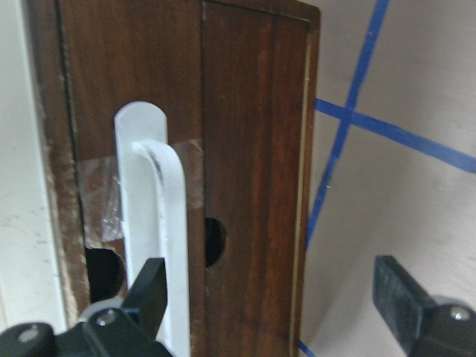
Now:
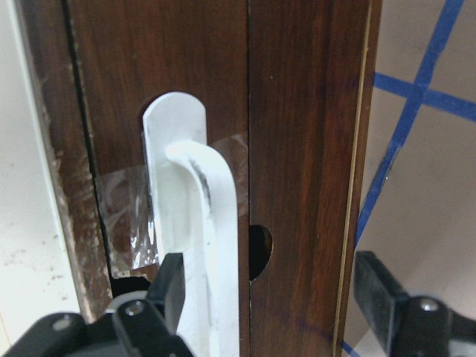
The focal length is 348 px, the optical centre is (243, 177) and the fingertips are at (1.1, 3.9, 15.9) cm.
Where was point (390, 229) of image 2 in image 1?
[334, 232]
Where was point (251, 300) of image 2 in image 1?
[207, 286]
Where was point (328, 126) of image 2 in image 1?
[275, 140]
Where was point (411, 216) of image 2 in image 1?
[349, 220]
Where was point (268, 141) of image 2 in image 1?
[221, 148]
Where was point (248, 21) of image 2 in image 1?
[202, 52]
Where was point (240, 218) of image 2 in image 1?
[196, 210]
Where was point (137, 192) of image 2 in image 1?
[109, 177]
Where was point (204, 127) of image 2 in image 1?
[164, 131]
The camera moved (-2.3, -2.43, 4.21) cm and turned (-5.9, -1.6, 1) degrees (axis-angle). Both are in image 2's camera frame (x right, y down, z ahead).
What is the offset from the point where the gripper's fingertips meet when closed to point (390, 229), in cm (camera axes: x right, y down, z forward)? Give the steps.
Same point in image 1: (334, 232)
Lens distortion: small
With the camera's turn undone = (334, 232) rotated by (5.9, 1.6, -1) degrees = (344, 194)
Parallax in x = 344 - 390 = -46 px
Pixels from centre = 344 - 243 = 101 px
Depth = (focal length * move right - pixels from centre * move ahead) / parallax = (348 * (-2.3) - 101 * 4.21) / (-46) = (-800.4 - 425.21) / (-46) = -1225.61 / (-46) = 26.6 cm
Right of the camera = (x - centre x) * depth / focal length = (390 - 243) * 26.6 / 348 = 11.2 cm
Down from the camera = (y - centre y) * depth / focal length = (229 - 177) * 26.6 / 348 = 4.0 cm
From the fingertips = (right, down, depth) - fingertips = (11.2, 4.0, 26.6) - (1.1, 3.9, 15.9) = (10.1, 0.1, 10.7) cm
If I closed now, would that point be between the fingertips? no
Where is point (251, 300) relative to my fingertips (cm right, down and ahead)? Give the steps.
Same point in image 1: (207, 286)
Lens distortion: small
With the camera's turn undone = (207, 286) rotated by (5.9, 1.6, -1) degrees = (219, 248)
Parallax in y = 248 - 300 = -52 px
Pixels from centre = 248 - 177 = 71 px
Depth = (focal length * move down - pixels from centre * move ahead) / parallax = (348 * (-2.43) - 71 * 4.21) / (-52) = (-845.64 - 298.91) / (-52) = -1144.55 / (-52) = 22.0 cm
Right of the camera = (x - centre x) * depth / focal length = (251 - 243) * 22.0 / 348 = 0.5 cm
Down from the camera = (y - centre y) * depth / focal length = (300 - 177) * 22.0 / 348 = 7.8 cm
From the fingertips = (right, down, depth) - fingertips = (0.5, 7.8, 22.0) - (1.1, 3.9, 15.9) = (-0.6, 3.9, 6.1) cm
If I closed now, would that point be between the fingertips? no
